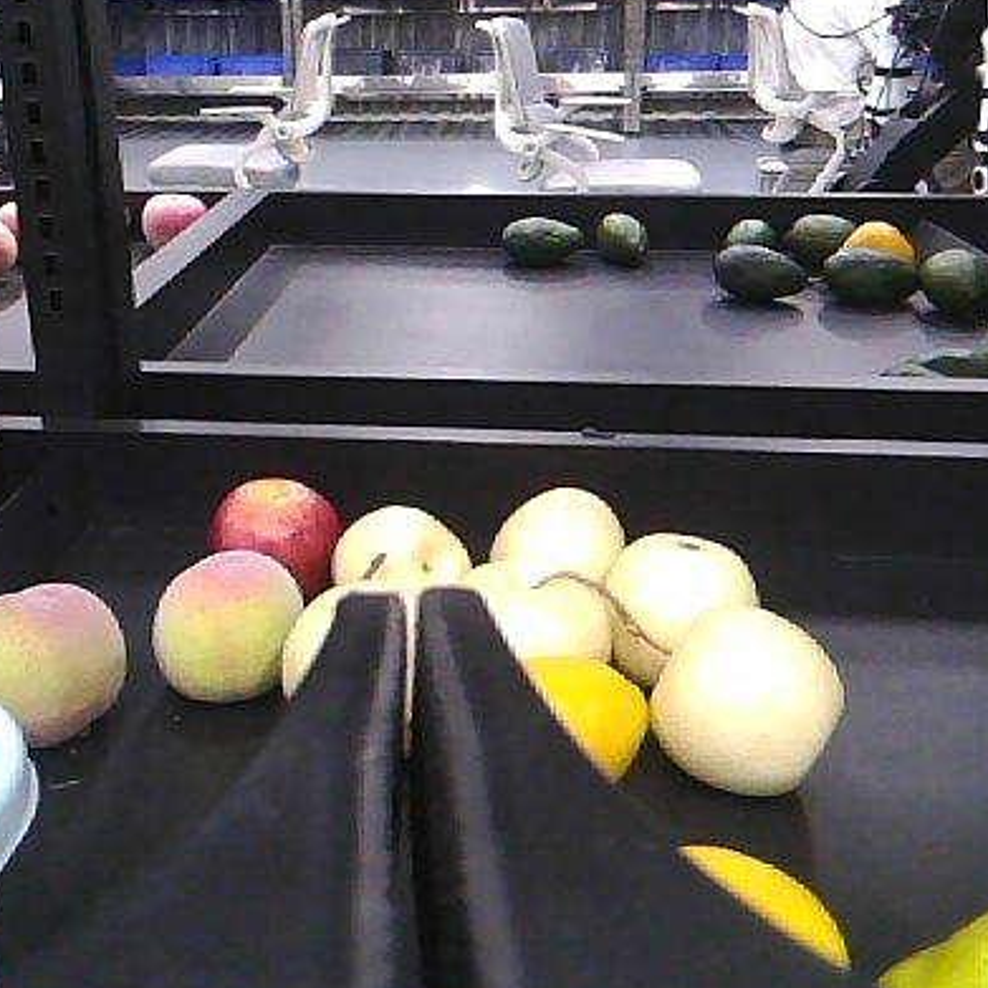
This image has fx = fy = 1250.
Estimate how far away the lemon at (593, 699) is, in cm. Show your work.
Real span ≈ 5.0 cm
Endpoints: (557, 658), (637, 749)
Span in pixels = √((637 − 557)² + (749 − 658)²) = 121 px
Distance from the camera = focal length × real span ÷ span in pixels = 1250 × 5.0 ÷ 121 = 51.7 cm
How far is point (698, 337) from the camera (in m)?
1.19
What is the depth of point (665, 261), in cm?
148.0
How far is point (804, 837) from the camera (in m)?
0.53
